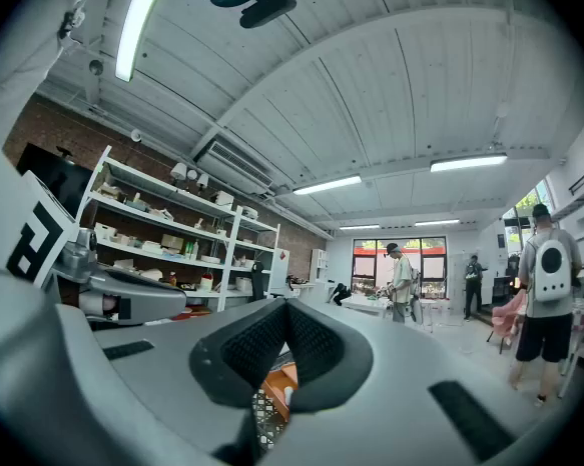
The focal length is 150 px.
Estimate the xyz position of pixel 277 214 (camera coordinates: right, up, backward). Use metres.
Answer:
(-0.386, 0.513, -4.122)

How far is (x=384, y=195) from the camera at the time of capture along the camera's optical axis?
3.03 m

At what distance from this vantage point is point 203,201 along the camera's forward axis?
74.53 inches

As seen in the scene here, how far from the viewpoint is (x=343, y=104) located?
1.32 meters

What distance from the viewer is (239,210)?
7.695 feet

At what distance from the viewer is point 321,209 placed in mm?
4280

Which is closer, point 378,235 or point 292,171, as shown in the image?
point 292,171

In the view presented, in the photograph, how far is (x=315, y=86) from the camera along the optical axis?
116.5 centimetres

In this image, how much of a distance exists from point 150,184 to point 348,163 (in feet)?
9.61

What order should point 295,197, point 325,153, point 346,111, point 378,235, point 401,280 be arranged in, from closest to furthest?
point 346,111 → point 401,280 → point 325,153 → point 295,197 → point 378,235

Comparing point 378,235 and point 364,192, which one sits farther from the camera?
point 378,235

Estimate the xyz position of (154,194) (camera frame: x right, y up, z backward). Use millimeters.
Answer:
(-2102, 567, -1771)

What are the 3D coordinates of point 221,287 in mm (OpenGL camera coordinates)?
(-1035, -823, -2061)

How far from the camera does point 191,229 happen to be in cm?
177.1

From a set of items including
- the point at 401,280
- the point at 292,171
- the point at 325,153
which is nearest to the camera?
the point at 401,280

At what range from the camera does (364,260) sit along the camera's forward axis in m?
5.46

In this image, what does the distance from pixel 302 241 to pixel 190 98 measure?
14.779 feet

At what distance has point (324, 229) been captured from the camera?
19.449 ft

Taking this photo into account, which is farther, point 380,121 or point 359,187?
point 359,187

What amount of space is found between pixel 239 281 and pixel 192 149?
8.409 ft

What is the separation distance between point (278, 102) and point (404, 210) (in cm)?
367.5

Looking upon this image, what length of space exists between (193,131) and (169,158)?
0.64 m

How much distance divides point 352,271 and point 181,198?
5695 mm
